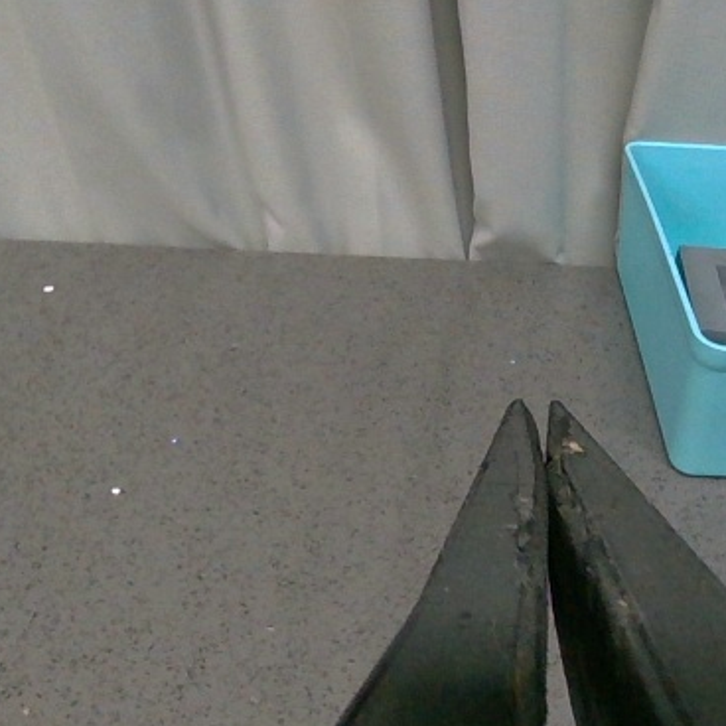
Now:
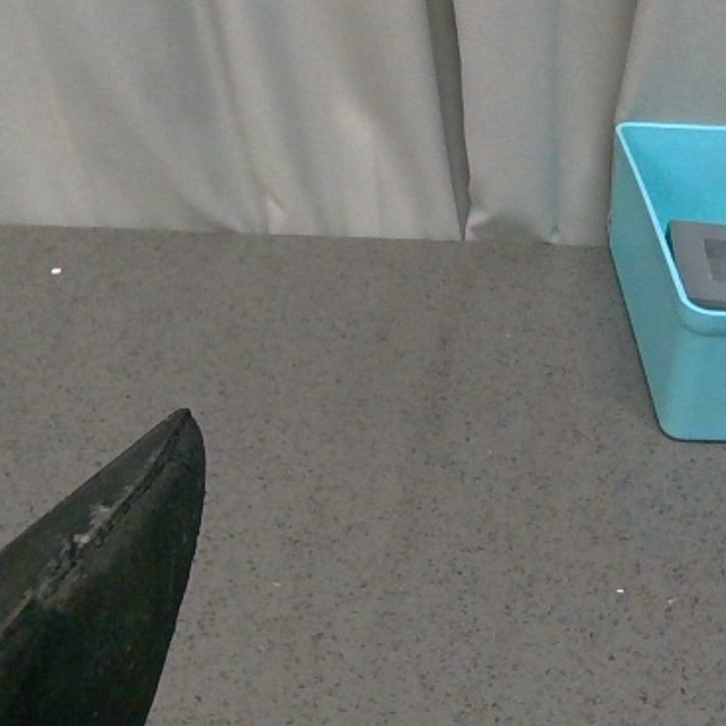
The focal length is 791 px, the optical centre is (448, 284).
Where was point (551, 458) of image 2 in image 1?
hidden
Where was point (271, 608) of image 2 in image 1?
[264, 656]
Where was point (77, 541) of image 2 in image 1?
on the gripper
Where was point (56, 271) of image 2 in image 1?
[48, 289]
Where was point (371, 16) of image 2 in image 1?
[375, 31]
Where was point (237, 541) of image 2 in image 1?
[230, 582]
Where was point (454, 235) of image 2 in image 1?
[458, 255]
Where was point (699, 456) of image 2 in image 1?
[710, 493]
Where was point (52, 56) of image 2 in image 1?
[46, 68]
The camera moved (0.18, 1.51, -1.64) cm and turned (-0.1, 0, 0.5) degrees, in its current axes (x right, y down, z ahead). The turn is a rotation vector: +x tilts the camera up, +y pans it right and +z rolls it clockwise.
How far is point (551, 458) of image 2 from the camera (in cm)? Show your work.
Same point in image 1: hidden, so can't triangulate
Depth by eye ≈ 45.7 cm
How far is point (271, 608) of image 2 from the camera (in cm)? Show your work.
Same point in image 1: (264, 656)
Lens distortion: small
With the camera's turn undone = (264, 656) rotated by (0.1, 0, -0.5) degrees = (267, 656)
Disparity in y = 656 − 608 = 48 px
Pixels from centre = 656 − 284 = 372 px
Depth = (focal length × move down − pixels from centre × move ahead) ÷ disparity = (791 × 1.51 − 372 × (-1.64)) ÷ 48 = (1194.41 − (-610.08)) ÷ 48 = 1804.49 ÷ 48 = 37.6 cm
